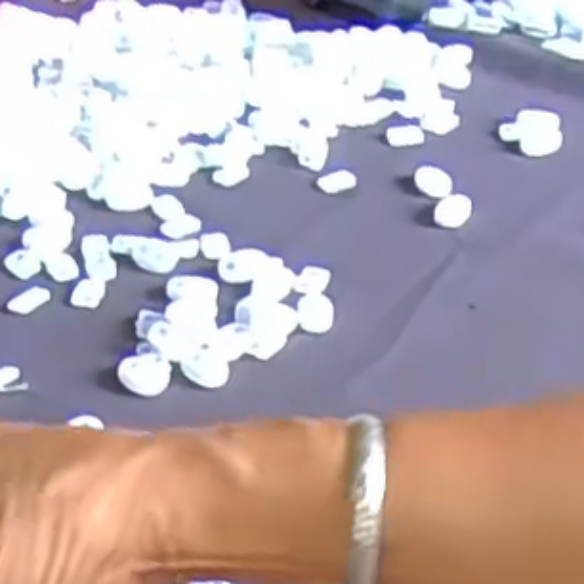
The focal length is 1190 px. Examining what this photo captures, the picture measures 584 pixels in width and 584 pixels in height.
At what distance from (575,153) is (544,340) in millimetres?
158

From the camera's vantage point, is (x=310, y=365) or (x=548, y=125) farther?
(x=548, y=125)

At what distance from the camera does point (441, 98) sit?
2.261ft

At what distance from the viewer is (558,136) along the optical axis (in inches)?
25.37

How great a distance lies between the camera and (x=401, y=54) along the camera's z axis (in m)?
0.718

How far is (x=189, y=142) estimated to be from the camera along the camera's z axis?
646mm

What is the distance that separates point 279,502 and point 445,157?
35.0 cm

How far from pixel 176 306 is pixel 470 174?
17.6 centimetres

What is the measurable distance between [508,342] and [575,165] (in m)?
0.149

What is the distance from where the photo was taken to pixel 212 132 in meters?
0.665

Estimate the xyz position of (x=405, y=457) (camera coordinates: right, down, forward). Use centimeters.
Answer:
(3.0, 4.4, 31.2)

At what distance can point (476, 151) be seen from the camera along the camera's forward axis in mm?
634

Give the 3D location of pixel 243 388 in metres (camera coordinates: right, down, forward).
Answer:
(-0.020, 0.040, 0.490)

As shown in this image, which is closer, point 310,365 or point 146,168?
point 310,365

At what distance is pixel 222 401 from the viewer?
1.593 feet

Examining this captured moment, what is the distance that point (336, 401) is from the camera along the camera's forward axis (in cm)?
49.6

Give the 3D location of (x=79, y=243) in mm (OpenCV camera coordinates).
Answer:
(-101, -22, 577)

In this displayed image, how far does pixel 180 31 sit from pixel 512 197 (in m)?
0.262

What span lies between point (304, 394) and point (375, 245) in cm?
10.3

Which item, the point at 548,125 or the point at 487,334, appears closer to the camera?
the point at 487,334

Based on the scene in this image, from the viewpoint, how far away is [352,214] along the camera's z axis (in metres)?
0.595
